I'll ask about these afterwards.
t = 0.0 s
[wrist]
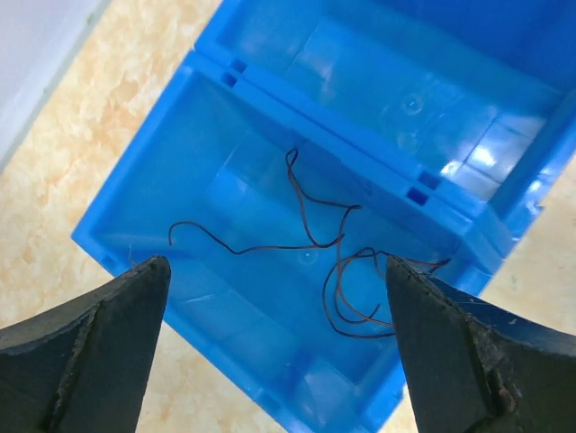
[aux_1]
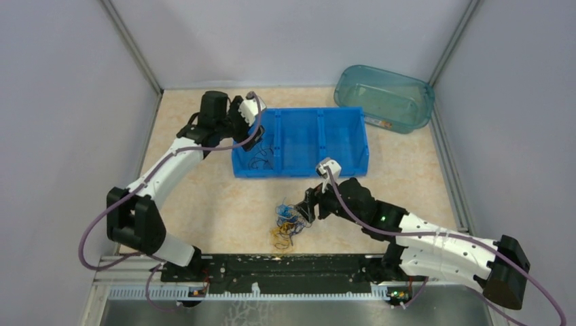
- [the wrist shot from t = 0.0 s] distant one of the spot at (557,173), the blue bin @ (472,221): the spot at (557,173)
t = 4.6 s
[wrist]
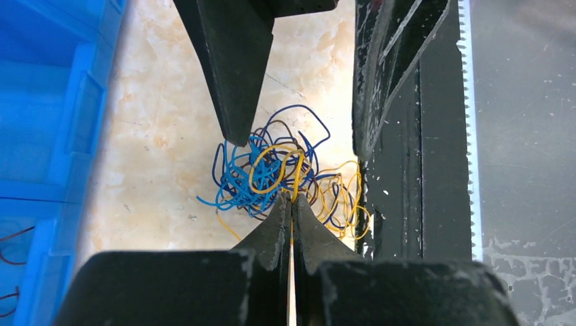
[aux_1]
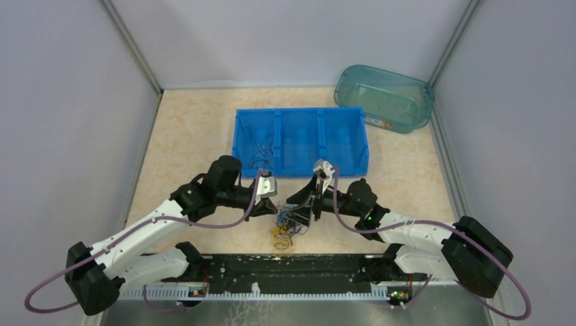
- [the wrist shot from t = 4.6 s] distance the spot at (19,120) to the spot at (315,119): 0.299 meters
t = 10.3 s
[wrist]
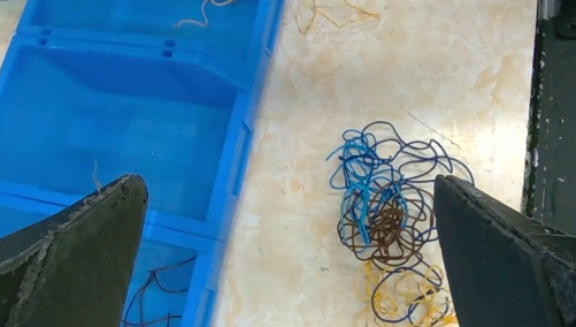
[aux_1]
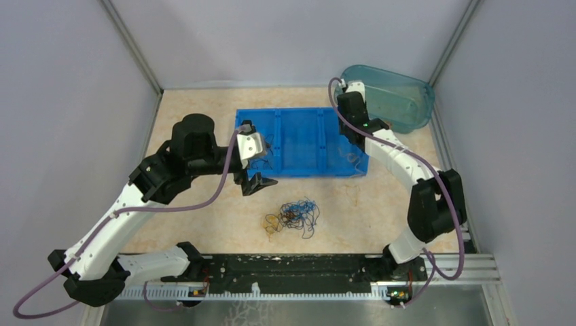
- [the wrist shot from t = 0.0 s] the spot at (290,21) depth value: 0.306 meters
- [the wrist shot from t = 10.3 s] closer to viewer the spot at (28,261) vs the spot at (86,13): the spot at (28,261)
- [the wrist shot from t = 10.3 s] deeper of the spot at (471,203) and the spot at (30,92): the spot at (30,92)
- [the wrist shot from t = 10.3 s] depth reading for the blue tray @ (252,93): 0.478 meters
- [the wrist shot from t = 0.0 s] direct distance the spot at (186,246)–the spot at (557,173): 0.286 meters
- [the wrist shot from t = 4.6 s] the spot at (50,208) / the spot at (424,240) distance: 0.335 meters
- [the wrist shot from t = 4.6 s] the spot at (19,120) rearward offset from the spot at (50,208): 0.066 meters
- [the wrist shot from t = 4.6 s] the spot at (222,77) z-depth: 0.131 meters
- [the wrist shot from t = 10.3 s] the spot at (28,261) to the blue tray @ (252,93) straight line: 0.402 meters
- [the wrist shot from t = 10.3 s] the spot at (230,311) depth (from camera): 0.484 meters
